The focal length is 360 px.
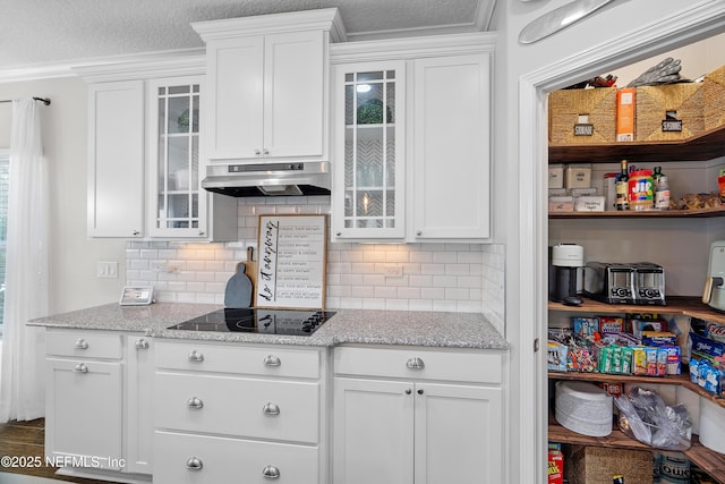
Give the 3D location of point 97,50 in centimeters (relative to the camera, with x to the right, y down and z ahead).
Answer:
(-183, -133, 250)

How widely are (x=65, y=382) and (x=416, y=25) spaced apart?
293 cm

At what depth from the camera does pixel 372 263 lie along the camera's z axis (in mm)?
2352

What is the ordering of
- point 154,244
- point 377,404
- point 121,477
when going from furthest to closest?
1. point 154,244
2. point 121,477
3. point 377,404

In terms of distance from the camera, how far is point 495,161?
74.4 inches

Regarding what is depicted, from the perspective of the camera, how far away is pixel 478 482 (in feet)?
5.47

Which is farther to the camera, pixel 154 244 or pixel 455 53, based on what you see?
pixel 154 244

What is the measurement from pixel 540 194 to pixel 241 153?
1.58 meters

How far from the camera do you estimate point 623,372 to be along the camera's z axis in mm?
1771

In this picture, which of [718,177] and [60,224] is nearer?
[718,177]

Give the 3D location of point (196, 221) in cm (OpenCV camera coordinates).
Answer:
(-102, -12, 220)

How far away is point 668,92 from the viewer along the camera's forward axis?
1.73 m

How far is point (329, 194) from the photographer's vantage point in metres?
2.32

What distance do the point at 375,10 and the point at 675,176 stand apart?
6.17 feet

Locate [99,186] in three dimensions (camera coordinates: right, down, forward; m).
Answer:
(-1.67, -0.35, 2.29)

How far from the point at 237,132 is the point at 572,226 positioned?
197 cm

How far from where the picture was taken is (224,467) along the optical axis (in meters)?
1.77

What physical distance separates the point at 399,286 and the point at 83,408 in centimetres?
193

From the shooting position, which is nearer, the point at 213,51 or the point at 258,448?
the point at 258,448

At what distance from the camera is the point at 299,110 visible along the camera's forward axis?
2.01 meters

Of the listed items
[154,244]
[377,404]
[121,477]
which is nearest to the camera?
[377,404]

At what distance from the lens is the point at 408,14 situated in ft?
6.93

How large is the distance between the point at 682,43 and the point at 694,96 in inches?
30.0
